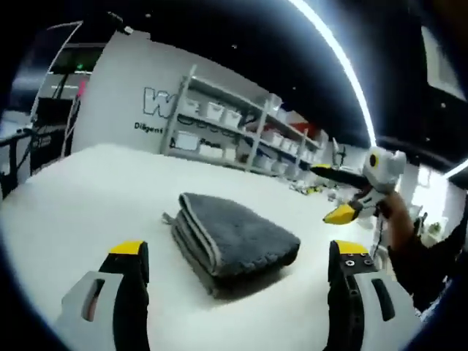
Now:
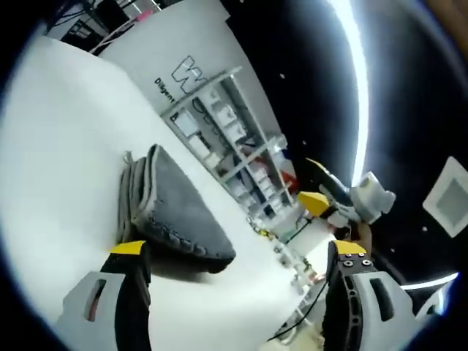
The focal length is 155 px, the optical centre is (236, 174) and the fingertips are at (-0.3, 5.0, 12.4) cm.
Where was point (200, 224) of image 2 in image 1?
[261, 236]
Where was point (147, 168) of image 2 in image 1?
[191, 222]
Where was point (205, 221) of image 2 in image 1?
[262, 230]
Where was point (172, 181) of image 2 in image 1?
[217, 216]
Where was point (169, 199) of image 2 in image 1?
[225, 237]
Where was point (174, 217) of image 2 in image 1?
[239, 248]
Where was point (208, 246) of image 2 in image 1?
[275, 248]
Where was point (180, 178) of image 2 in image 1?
[219, 206]
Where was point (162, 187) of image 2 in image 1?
[214, 231]
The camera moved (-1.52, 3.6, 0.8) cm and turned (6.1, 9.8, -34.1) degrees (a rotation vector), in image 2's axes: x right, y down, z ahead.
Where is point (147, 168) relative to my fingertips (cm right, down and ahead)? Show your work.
In image 1: (191, 222)
Lens distortion: too large to triangulate
Depth ~ 17.7 cm
Right of the camera ~ -11.5 cm
Down from the camera ~ -0.8 cm
Offset = (right, down, depth) - fingertips = (-11.5, -0.8, 17.7) - (-0.3, 5.0, 12.4) = (-11.2, -5.8, 5.3) cm
Between the fingers? no
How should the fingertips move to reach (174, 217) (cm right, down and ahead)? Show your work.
In image 1: (239, 248)
Lens distortion: small
Without the rotation = (239, 248) rotated by (-6.1, -9.8, 34.1) degrees = (162, 251)
Disparity in y = 251 - 217 = 34 px
Pixels from centre = 251 - 174 = 77 px
Depth = (focal length * move down - pixels from centre * move ahead) / disparity = (155 * 3.6 - 77 * 0.8) / 34 = (558 - 61.6) / 34 = 496.4 / 34 = 14.6 cm
Right of the camera ~ -6.4 cm
Down from the camera ~ 4.4 cm
Offset = (right, down, depth) - fingertips = (-6.4, 4.4, 14.6) - (-0.3, 5.0, 12.4) = (-6.1, -0.6, 2.2) cm
Between the fingers? no
